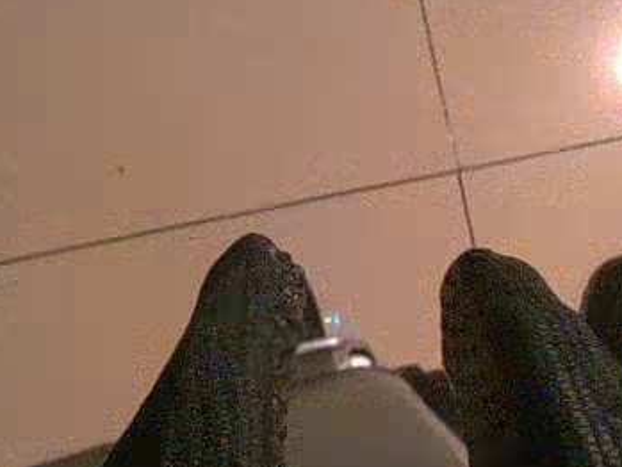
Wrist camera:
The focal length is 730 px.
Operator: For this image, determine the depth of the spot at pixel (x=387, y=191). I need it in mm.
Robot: 613 mm
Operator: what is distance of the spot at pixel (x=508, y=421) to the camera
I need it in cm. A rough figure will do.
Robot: 7 cm
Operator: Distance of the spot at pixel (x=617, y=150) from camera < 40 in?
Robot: yes
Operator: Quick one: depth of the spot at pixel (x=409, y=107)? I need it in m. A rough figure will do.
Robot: 0.61 m
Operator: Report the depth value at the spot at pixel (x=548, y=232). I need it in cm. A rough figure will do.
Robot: 62 cm
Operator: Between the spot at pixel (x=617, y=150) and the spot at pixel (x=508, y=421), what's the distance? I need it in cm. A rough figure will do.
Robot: 61 cm
